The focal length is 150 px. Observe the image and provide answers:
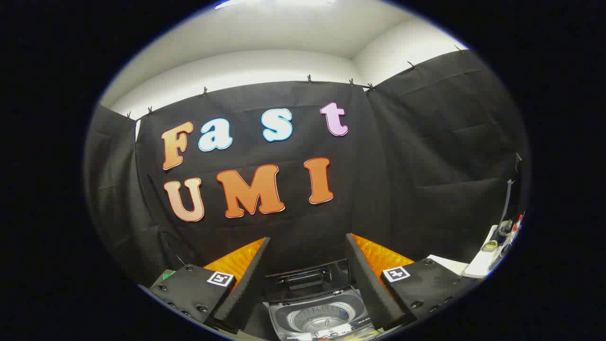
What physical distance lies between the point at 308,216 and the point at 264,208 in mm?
289

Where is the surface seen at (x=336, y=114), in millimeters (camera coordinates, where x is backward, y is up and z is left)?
(-1100, 553, -232)

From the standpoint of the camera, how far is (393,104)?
104.5 centimetres

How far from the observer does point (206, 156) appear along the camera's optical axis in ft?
2.833

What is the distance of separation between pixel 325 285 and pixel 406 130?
4.139 feet

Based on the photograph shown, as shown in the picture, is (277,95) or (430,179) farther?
(277,95)

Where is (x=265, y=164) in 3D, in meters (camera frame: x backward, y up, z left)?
(-0.943, 0.092, 0.256)

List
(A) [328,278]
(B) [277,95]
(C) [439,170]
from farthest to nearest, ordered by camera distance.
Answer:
(B) [277,95] > (C) [439,170] > (A) [328,278]

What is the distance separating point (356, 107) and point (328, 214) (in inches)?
40.08

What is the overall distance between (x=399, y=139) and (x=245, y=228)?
4.339 feet

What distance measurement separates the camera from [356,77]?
1303 mm

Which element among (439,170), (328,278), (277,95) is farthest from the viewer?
(277,95)

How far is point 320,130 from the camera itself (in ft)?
3.449

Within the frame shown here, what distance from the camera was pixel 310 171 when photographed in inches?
39.48

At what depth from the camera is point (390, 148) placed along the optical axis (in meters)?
1.082

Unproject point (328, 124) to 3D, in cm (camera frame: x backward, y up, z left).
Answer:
(-107.5, 44.0, -16.4)

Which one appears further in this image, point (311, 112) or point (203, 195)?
point (311, 112)

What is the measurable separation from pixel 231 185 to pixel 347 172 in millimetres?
778

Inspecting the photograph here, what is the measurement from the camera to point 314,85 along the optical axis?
3.591 ft

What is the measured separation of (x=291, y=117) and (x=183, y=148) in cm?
82.7

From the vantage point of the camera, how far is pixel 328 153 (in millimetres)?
1046

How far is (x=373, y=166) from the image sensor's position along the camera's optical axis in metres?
1.105

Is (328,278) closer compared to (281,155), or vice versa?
(328,278)
